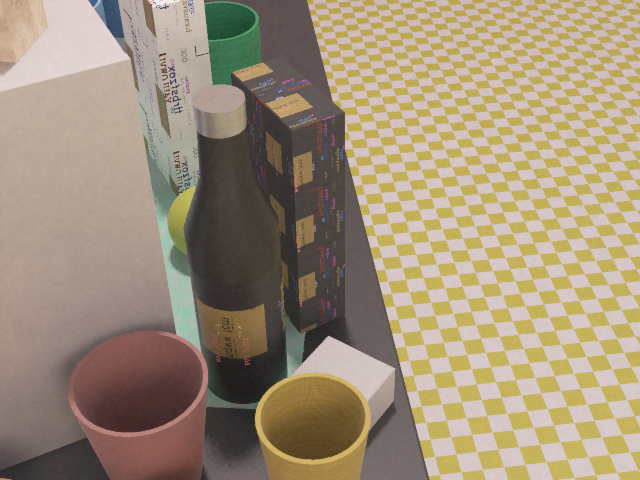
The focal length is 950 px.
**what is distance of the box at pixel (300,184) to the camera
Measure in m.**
0.622

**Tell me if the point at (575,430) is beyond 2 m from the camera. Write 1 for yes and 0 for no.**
0

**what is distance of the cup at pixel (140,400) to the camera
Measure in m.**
0.619

